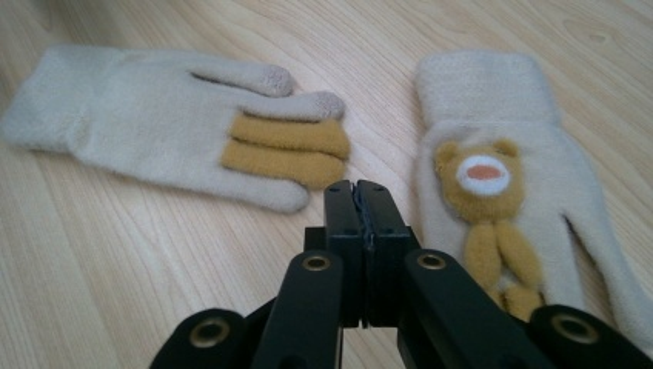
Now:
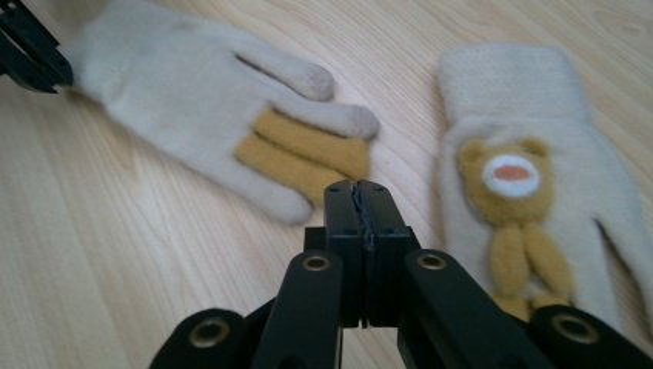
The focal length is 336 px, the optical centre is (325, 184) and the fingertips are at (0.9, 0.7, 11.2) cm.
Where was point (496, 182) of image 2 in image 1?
[469, 181]
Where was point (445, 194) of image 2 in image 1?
[423, 193]
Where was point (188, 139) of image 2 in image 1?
[171, 161]
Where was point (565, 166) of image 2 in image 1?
[535, 166]
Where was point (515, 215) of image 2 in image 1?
[488, 212]
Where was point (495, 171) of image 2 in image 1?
[468, 171]
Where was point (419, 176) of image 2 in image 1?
[399, 177]
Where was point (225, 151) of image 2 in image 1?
[211, 163]
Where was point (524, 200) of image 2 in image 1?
[496, 198]
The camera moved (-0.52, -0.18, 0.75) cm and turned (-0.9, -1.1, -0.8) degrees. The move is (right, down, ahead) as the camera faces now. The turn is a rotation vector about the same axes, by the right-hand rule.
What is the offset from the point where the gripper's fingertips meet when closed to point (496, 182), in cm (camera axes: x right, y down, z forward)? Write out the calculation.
In image 1: (469, 181)
Lens distortion: small
With the camera's turn undone = (469, 181) rotated by (0.9, 1.1, 0.8) degrees = (477, 178)
Shift in x = 477 - 496 = -19 px
Pixels from centre = 477 - 325 = 152 px
Depth = (focal length * move right - pixels from centre * move ahead) / shift = (336 * (-0.52) - 152 * 0.75) / (-19) = (-174.72 - 114) / (-19) = -288.72 / (-19) = 15.2 cm
Right of the camera = (x - centre x) * depth / focal length = (496 - 325) * 15.2 / 336 = 7.7 cm
Down from the camera = (y - centre y) * depth / focal length = (182 - 184) * 15.2 / 336 = -0.1 cm
From the fingertips = (right, down, depth) - fingertips = (7.7, -0.1, 15.2) - (0.9, 0.7, 11.2) = (6.8, -0.8, 4.0) cm
Between the fingers? no
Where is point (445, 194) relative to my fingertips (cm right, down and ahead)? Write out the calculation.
In image 1: (423, 193)
Lens distortion: small
With the camera's turn undone = (423, 193) rotated by (0.9, 1.1, 0.8) degrees = (430, 189)
Shift in x = 430 - 445 = -15 px
Pixels from centre = 430 - 325 = 105 px
Depth = (focal length * move right - pixels from centre * move ahead) / shift = (336 * (-0.52) - 105 * 0.75) / (-15) = (-174.72 - 78.75) / (-15) = -253.47 / (-15) = 16.9 cm
Right of the camera = (x - centre x) * depth / focal length = (445 - 325) * 16.9 / 336 = 6.0 cm
Down from the camera = (y - centre y) * depth / focal length = (194 - 184) * 16.9 / 336 = 0.5 cm
From the fingertips = (right, down, depth) - fingertips = (6.0, 0.5, 16.9) - (0.9, 0.7, 11.2) = (5.1, -0.2, 5.7) cm
Between the fingers? no
